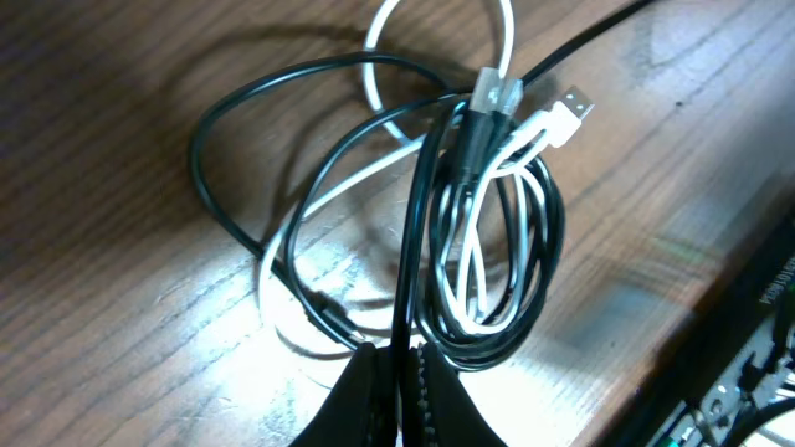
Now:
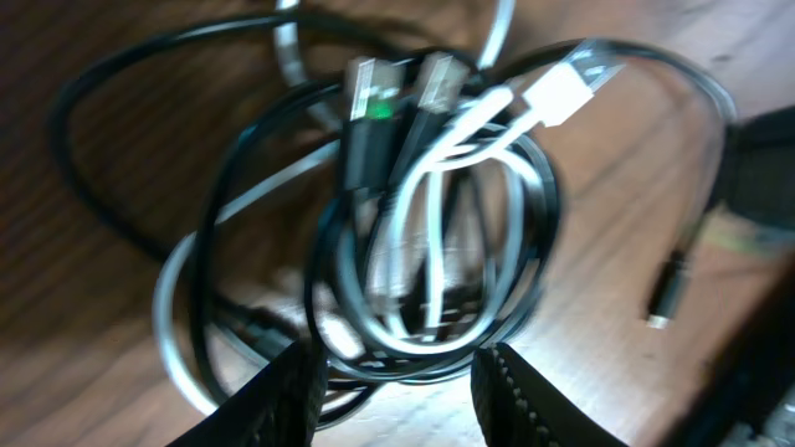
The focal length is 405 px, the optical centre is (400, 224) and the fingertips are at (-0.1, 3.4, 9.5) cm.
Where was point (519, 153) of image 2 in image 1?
[533, 172]
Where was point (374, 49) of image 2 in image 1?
[431, 83]
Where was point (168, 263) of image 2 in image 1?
[265, 256]
